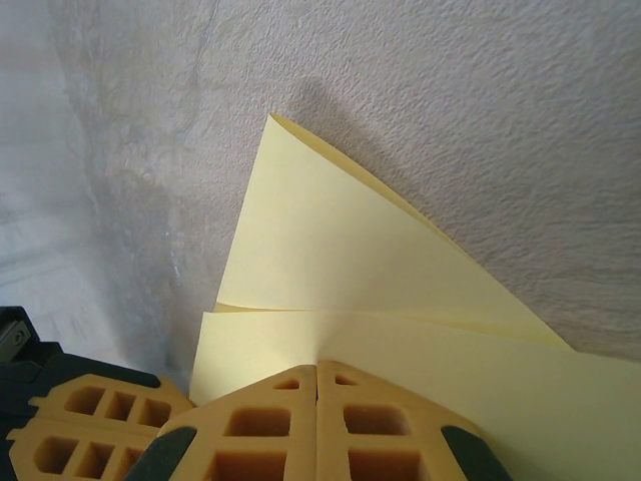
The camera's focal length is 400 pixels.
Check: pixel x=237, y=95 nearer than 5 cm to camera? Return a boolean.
False
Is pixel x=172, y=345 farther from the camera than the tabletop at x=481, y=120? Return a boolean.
True
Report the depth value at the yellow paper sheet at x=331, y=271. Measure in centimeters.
Roughly 8.1 cm
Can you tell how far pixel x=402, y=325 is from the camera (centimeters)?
Roughly 7.1 cm
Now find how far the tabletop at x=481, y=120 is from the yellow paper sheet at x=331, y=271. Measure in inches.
Roughly 1.6 in
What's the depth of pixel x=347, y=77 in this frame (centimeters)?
Roughly 6.7 cm
